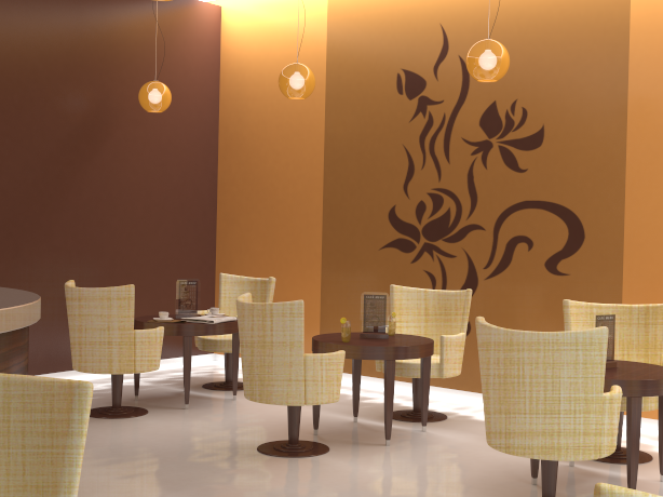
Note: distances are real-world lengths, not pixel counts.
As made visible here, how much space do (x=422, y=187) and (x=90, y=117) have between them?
125 inches

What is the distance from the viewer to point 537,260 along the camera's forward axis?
772cm

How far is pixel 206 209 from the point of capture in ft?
33.4

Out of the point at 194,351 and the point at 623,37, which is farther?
the point at 194,351

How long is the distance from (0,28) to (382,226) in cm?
370

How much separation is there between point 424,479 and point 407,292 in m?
2.44

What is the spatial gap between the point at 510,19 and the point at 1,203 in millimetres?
4554

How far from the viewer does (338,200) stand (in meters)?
9.14

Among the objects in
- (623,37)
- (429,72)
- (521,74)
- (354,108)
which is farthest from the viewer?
(354,108)

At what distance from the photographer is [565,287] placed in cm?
754

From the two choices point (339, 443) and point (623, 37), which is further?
point (623, 37)

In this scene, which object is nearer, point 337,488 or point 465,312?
point 337,488

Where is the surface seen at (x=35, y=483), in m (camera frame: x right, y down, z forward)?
(-0.89, 0.71, 2.93)

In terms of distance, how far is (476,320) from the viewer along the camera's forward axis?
4.99 meters

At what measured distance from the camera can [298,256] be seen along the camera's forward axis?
9.48 metres

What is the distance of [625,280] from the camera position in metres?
7.21

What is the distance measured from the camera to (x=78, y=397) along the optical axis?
8.86 ft

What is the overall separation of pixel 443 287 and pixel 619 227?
1.71 metres

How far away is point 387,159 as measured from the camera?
874 centimetres

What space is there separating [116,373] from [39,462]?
430cm

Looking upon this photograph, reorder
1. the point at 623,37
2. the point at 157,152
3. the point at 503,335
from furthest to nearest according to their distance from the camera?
1. the point at 157,152
2. the point at 623,37
3. the point at 503,335

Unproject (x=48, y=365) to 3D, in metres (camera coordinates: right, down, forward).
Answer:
(-2.54, 1.05, 8.72)

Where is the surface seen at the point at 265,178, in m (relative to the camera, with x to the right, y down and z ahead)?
(-0.67, -0.71, 9.79)
